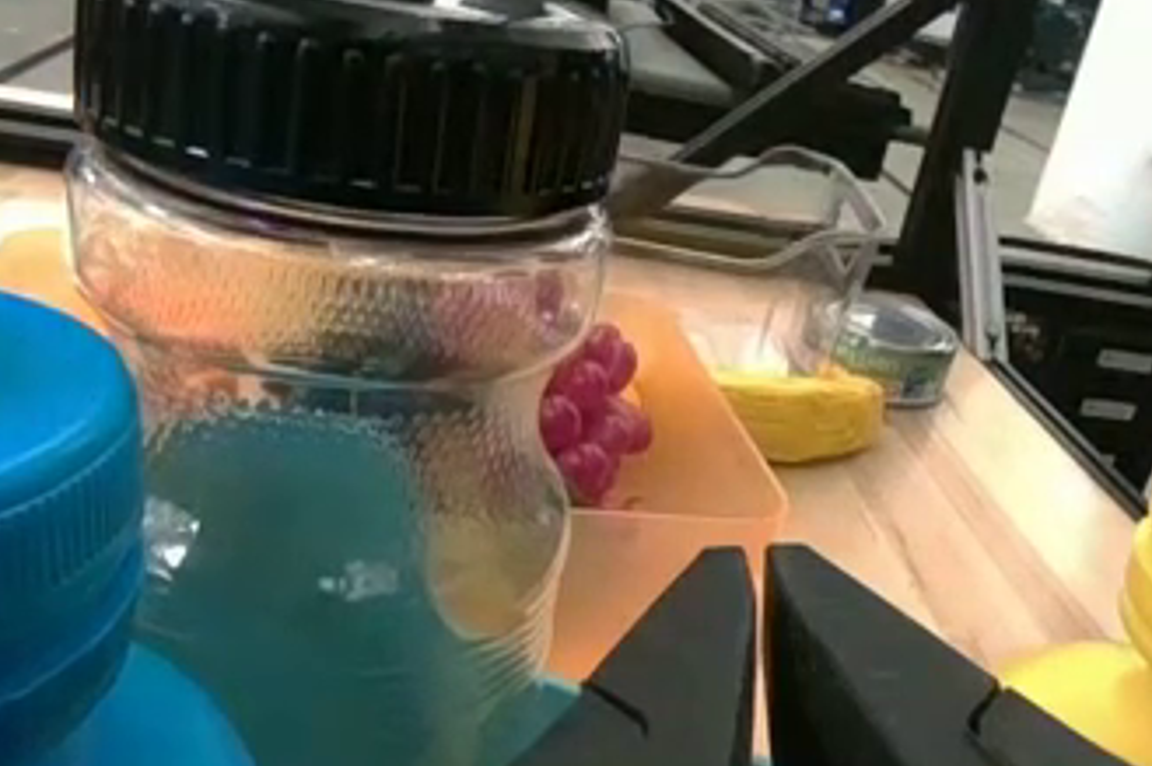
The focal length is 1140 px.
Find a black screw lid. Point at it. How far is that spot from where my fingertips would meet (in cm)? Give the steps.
Where the fingertips would meet: at (762, 586), depth ≈ 11.0 cm
Black screw lid: at (323, 68), depth ≈ 11.8 cm
Forward = object depth − fingertip depth = 11.8 − 11.0 = 0.8 cm
Right of the fingertips ≈ -4.5 cm
Down from the fingertips ≈ -5.2 cm
Total distance = √(forward² + right² + down²) = √(0.8² + (-4.5)² + (-5.2)²) = 6.9 cm
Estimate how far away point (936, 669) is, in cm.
7.7
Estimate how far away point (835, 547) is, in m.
0.465
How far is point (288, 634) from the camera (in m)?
0.147
